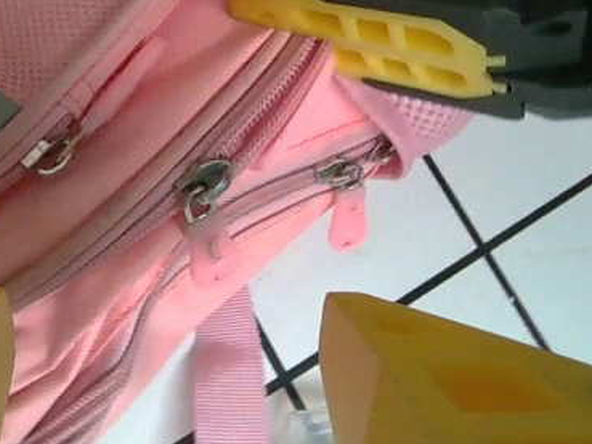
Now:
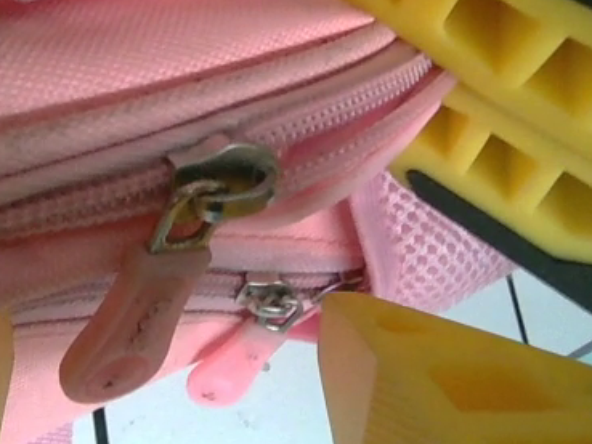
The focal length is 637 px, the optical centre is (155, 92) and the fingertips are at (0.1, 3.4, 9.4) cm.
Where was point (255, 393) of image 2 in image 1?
[372, 229]
